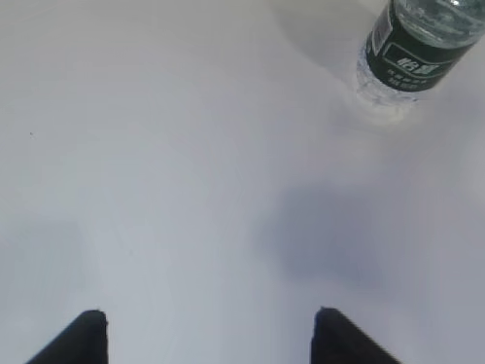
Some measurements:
Horizontally, the bottle at <418, 39> is offset from the gripper to the right.
The fingertips would draw even with the bottle at <418, 39> after a forward move of 19.5 cm.
As shown by the wrist cam, the gripper reaches the bottle at <418, 39> in aim by moving up.
